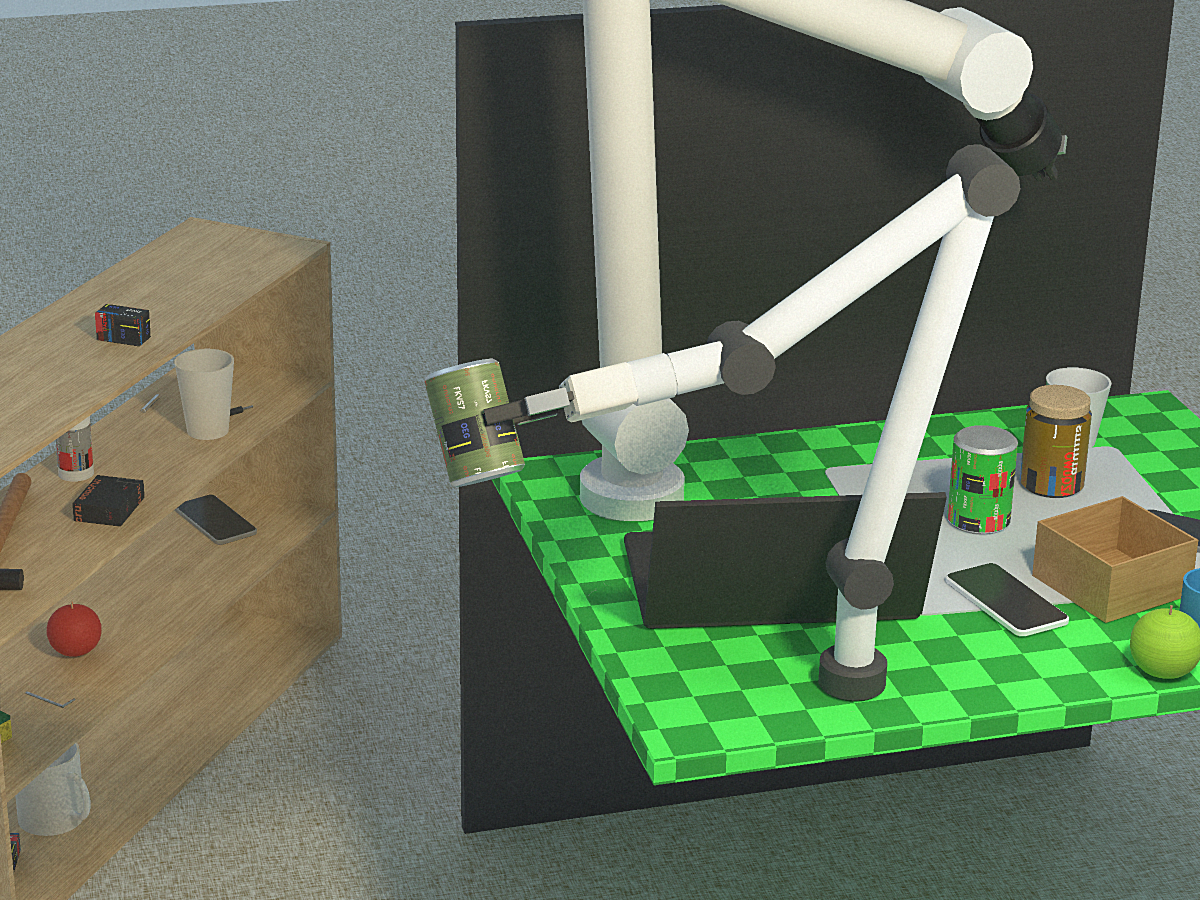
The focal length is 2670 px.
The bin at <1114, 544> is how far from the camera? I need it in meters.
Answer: 3.08 m.
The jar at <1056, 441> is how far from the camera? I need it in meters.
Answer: 3.16 m.
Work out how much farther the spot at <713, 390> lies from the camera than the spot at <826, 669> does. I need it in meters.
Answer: 0.68 m.
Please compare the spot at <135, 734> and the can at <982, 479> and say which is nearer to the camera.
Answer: The can at <982, 479>.
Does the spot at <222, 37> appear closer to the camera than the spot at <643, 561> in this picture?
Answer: No.
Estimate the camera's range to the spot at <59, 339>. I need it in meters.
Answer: 3.52 m.
